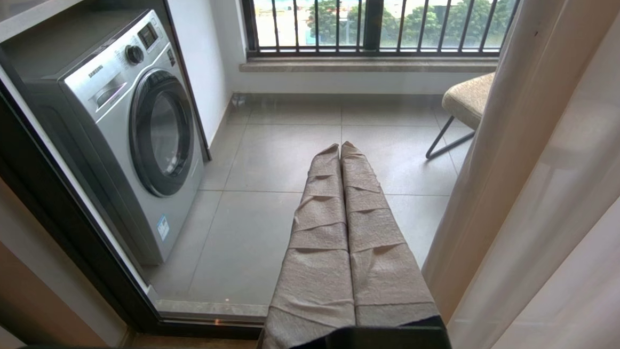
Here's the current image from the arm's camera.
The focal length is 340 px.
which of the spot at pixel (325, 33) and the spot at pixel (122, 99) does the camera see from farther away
Of the spot at pixel (325, 33) and the spot at pixel (122, 99), the more distant from the viewpoint is the spot at pixel (325, 33).
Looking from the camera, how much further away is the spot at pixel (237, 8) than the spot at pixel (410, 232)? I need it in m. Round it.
From the camera, the spot at pixel (237, 8) is more distant than the spot at pixel (410, 232) by 0.3 meters.
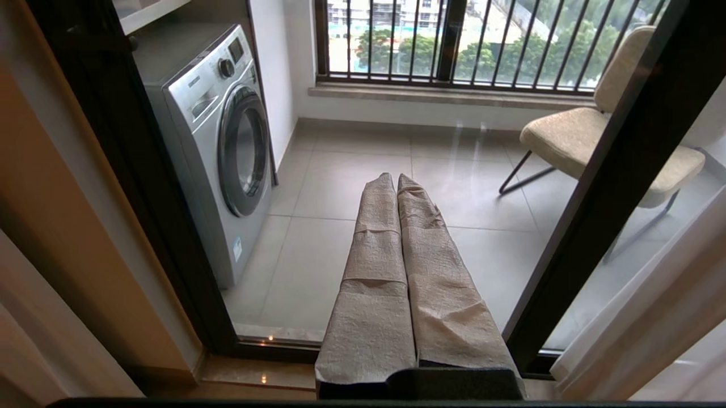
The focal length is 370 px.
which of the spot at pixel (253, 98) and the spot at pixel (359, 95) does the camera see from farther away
Of the spot at pixel (253, 98) and the spot at pixel (359, 95), the more distant from the viewpoint is the spot at pixel (359, 95).
